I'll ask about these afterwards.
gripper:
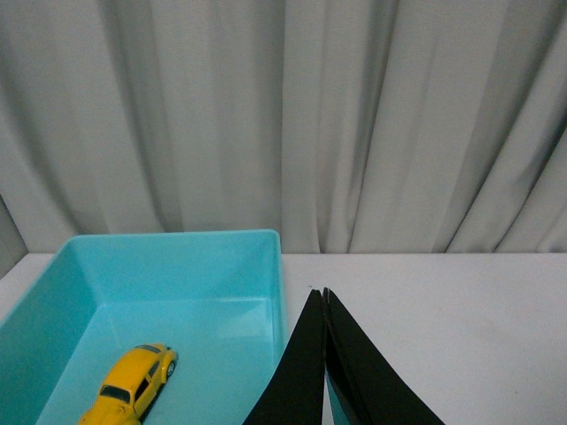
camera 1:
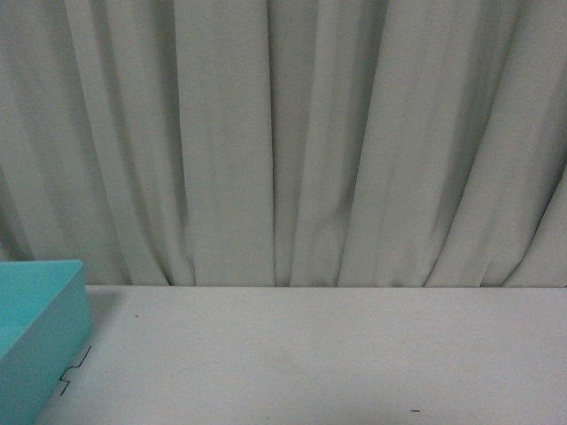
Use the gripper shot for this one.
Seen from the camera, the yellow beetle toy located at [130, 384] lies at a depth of 12.2 inches.
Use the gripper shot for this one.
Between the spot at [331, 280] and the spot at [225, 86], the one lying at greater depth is the spot at [331, 280].
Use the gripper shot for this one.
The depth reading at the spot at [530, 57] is 15.9 inches.
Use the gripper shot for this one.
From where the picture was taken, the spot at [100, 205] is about 19.3 inches away.
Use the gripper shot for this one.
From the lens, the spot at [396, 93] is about 15.7 inches away.
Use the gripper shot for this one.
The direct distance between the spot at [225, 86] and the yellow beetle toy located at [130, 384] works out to 12.4 inches.
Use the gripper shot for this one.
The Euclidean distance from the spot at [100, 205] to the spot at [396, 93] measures 16.2 inches.
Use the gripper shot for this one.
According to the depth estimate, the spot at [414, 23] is 14.1 inches from the camera.
